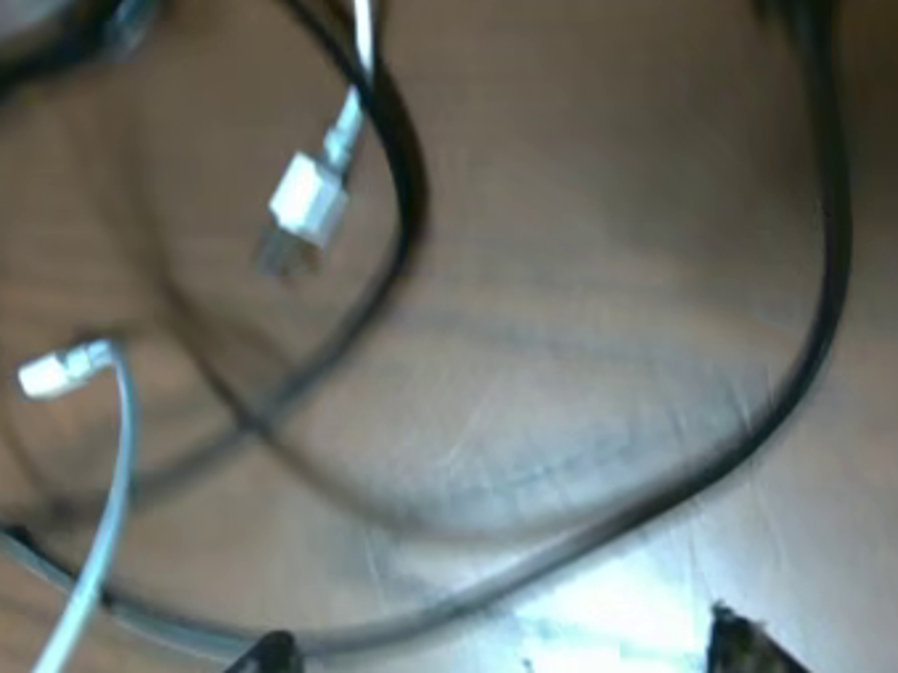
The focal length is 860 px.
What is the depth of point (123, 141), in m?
0.21
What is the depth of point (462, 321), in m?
0.19
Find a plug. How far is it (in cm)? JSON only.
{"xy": [308, 205], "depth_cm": 19.4}
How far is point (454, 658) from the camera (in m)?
0.20
